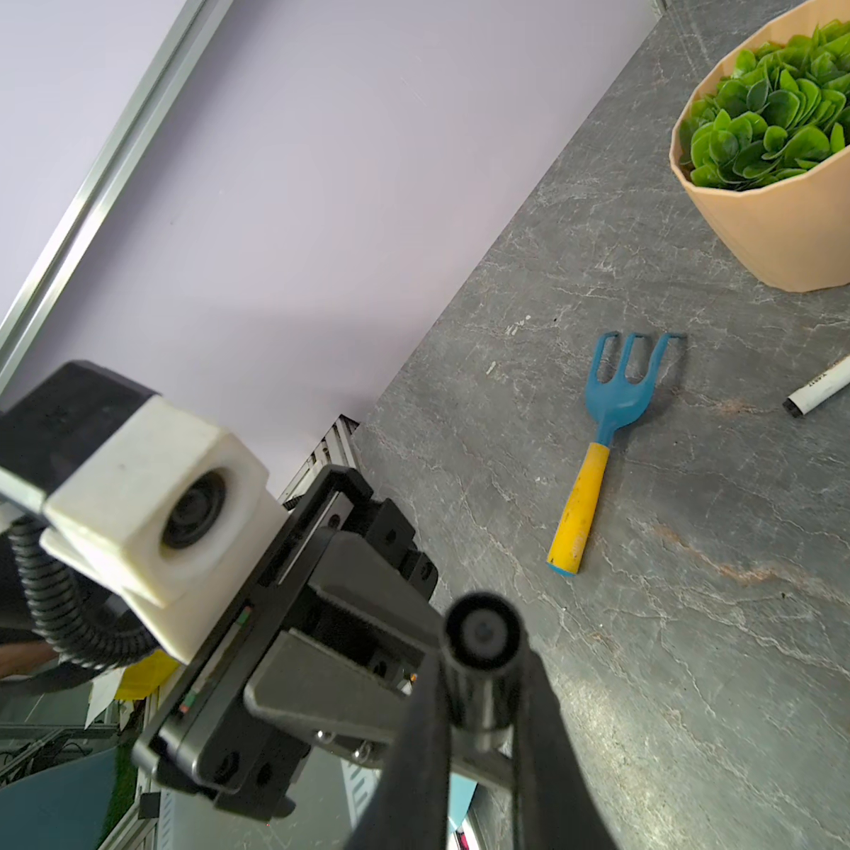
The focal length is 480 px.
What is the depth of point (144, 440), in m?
0.099
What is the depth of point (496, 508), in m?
0.467
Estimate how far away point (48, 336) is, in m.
0.552
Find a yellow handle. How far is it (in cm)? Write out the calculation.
Pixel: (574, 526)
Edge pixels: (561, 570), (596, 444)
Size in pixels = sqrt((596 - 561)**2 + (570 - 444)**2) = 131 px
Actual size ~ 9.9 cm
Distance from the camera = focal length * actual size / size in pixels = 480 * 9.9 / 131 = 36.3 cm
